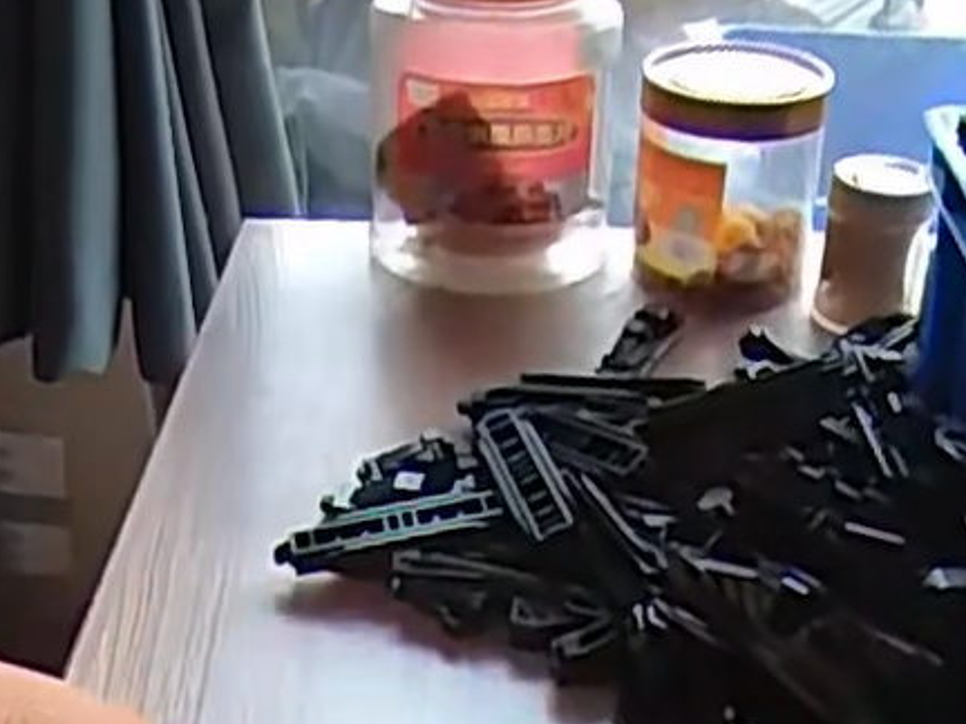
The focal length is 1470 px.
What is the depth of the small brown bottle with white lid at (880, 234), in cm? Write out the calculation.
Edge pixels: (866, 153), (838, 335)
Actual size ≈ 8.3 cm
Apparent size = sqrt((866 - 838)^2 + (335 - 153)^2) = 184 px
Depth = focal length * actual size / apparent size = 1470 * 8.3 / 184 = 66.3 cm
